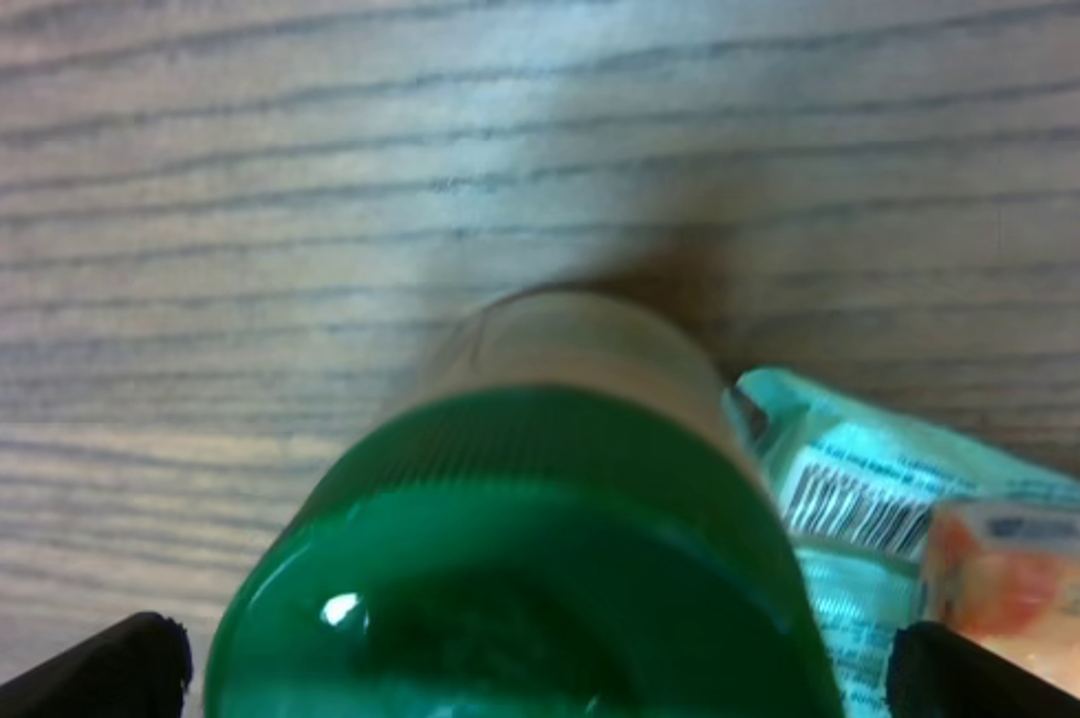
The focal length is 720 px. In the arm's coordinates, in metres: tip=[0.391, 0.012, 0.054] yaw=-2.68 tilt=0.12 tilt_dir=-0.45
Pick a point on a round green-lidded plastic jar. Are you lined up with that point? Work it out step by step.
Round green-lidded plastic jar: pixel (521, 624)
Going straight down, the gripper lands at: (572, 465)
Offset right in the image ≈ 0.000 m
Offset up in the image ≈ 0.022 m (measured parallel to the ground, though from here the point appears below the landing spot)
Image right, in the arm's axes = (cos(yaw), sin(yaw)) = (cos(-2.68), sin(-2.68)) = (-0.895, -0.445)
Image up, in the arm's axes = (-sin(yaw), cos(yaw)) = (0.445, -0.895)
Move = offset right × image right + offset up × image up = 0.000 × (-0.895, -0.445) + 0.022 × (0.445, -0.895) = (0.010, -0.020) m
New position = tip + move = (0.391, 0.012) + (0.010, -0.020) = (0.401, -0.008) m
Distance to move = √(0.010² + (-0.020)²) = 0.022 m
Lined up (within 0.02 m)? 0.022 ≥ 0.02, so no
